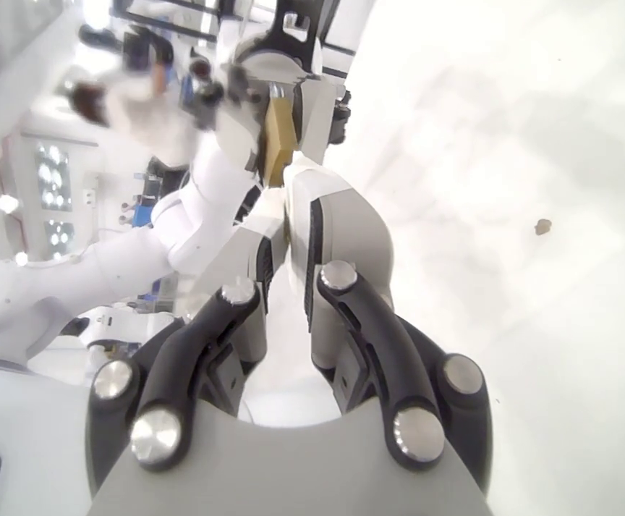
Is the spot at pixel [77, 224] or the spot at pixel [451, 436] the nearer one? Answer in JSON.
Answer:
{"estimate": "spot at pixel [451, 436]"}
Estimate the camera's range to the spot at pixel [35, 74]. Answer in m. No need to be exact. Answer in JSON.
Answer:
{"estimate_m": 4.1}
How much distance separates the camera from the spot at pixel [498, 417] in m? No need to be exact. Answer in JSON.
Answer:
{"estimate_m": 0.3}
The spot at pixel [30, 79] is how far from the camera in m? No need to be exact. Answer in JSON.
Answer:
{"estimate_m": 4.0}
Compute the norm of the vector from the spot at pixel [35, 74] to the spot at pixel [451, 436]. Answer in m. No need to be exact. Answer in JSON.
Answer:
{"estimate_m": 6.0}
The spot at pixel [42, 48] is how far from the camera in m? No need to be exact. Answer in JSON.
Answer:
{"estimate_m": 4.0}
